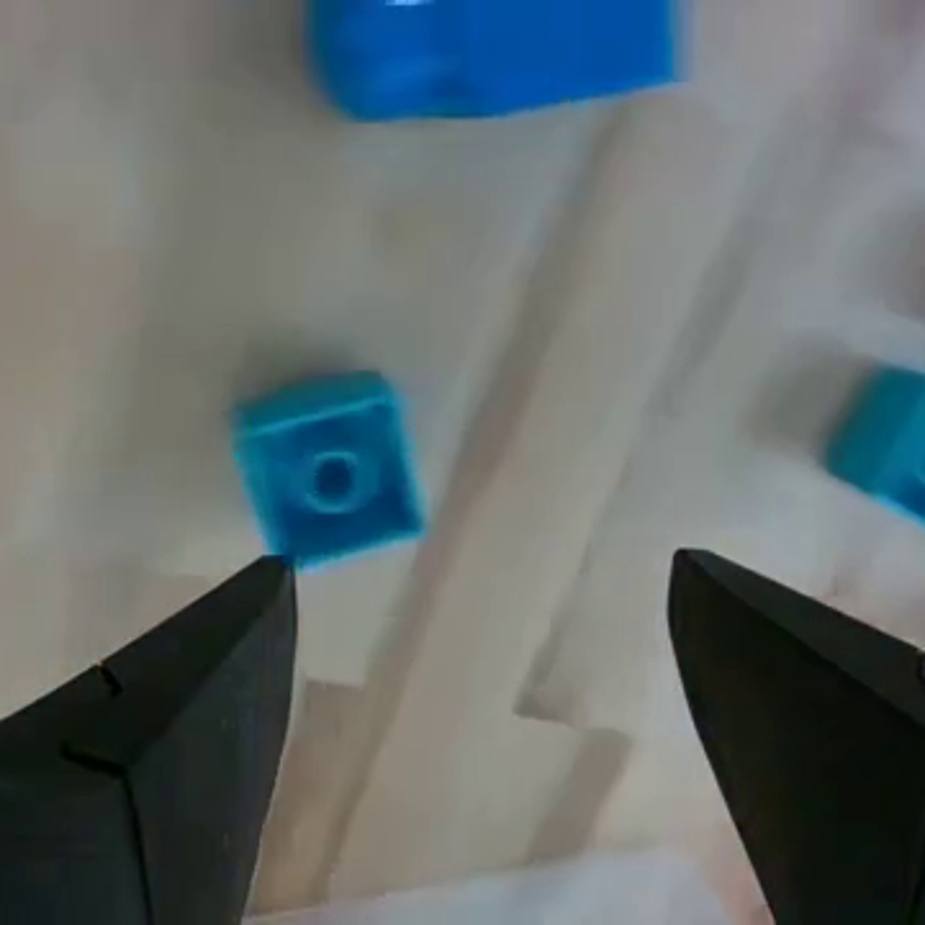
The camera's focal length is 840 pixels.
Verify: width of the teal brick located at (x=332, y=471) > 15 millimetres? Yes.
